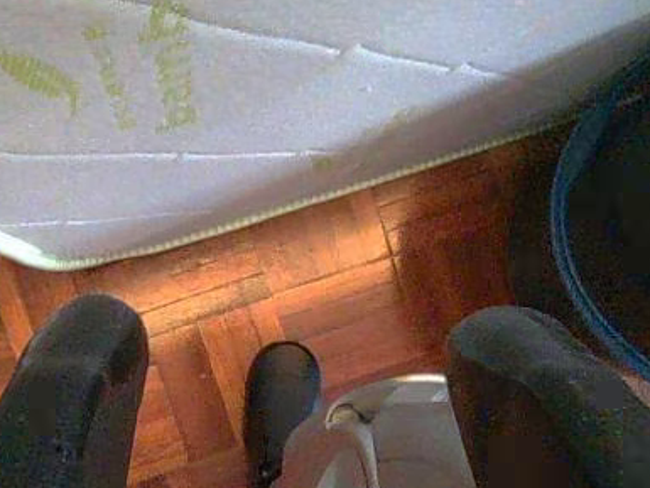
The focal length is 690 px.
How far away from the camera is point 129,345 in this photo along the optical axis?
90 millimetres

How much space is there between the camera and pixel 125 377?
86mm

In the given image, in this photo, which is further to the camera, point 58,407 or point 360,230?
point 360,230

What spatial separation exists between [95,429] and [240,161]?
328 millimetres

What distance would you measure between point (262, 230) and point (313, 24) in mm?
414

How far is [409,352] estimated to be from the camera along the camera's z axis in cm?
64.8

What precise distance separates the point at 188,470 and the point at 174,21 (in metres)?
0.500

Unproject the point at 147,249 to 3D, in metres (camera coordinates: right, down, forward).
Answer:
(-0.159, 0.004, 0.596)

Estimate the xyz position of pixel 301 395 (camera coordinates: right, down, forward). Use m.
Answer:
(-0.023, 0.138, 0.612)

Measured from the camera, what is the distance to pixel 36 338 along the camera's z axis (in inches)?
3.29

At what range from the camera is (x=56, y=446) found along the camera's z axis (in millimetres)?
62

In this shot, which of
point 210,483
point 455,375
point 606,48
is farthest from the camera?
point 210,483

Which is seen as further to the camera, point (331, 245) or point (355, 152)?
point (331, 245)

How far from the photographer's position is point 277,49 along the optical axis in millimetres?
244

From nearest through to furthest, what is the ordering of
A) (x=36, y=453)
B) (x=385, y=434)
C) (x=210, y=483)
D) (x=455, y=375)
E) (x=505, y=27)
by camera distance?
(x=36, y=453) → (x=455, y=375) → (x=385, y=434) → (x=505, y=27) → (x=210, y=483)

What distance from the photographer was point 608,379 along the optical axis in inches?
3.14

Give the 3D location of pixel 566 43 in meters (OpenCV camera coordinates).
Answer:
(0.125, -0.105, 0.382)

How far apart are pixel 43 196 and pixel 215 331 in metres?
0.318

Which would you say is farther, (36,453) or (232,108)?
(232,108)

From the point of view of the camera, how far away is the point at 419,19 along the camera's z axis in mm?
267

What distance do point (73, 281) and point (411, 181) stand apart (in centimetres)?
33.0

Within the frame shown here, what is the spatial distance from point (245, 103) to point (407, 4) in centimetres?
7.6

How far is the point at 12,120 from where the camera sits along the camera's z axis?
22.5 centimetres
